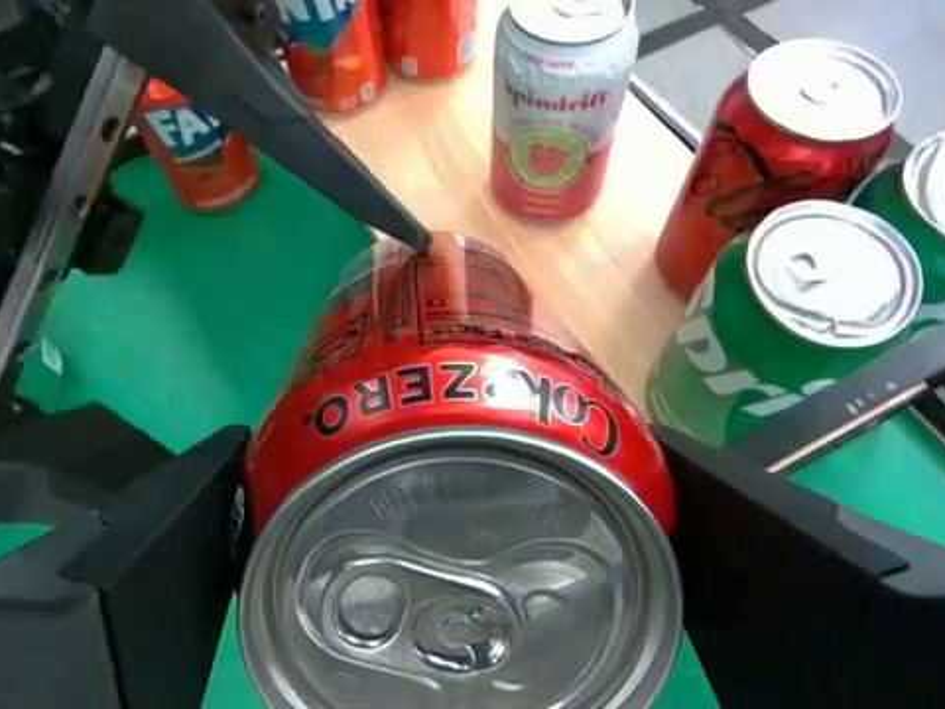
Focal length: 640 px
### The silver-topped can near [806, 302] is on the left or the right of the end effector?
right

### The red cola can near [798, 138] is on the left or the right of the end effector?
right

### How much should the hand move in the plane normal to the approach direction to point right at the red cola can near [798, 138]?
14.0 cm right, 4.6 cm up

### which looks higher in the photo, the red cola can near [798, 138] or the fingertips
the red cola can near [798, 138]

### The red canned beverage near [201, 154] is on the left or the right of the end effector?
left

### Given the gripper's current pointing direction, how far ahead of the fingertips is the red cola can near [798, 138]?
15.3 cm

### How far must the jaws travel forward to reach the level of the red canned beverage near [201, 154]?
33.3 cm

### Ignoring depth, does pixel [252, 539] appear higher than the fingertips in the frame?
no

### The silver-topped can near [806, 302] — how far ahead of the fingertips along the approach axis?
9.7 cm

